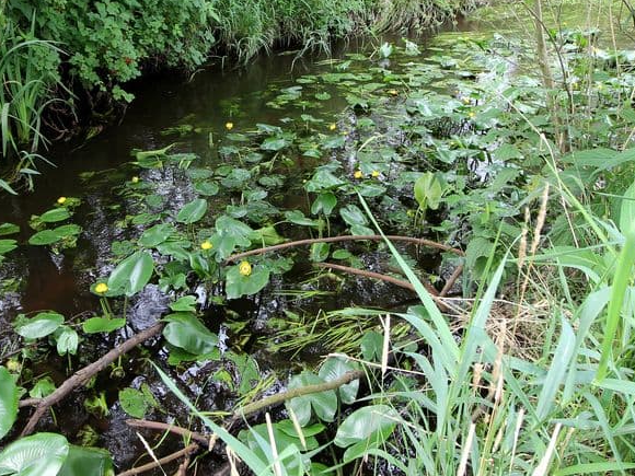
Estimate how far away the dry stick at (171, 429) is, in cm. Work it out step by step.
Edges: (127, 419), (214, 441)
Real size ≈ 26.0 cm
Size in pixels = √((214 - 127)² + (441 - 419)²) = 90 px
Focal length ≈ 640 px
Distance from the camera = focal length × real size / size in pixels = 640 × 26.0 / 90 = 184.9 cm
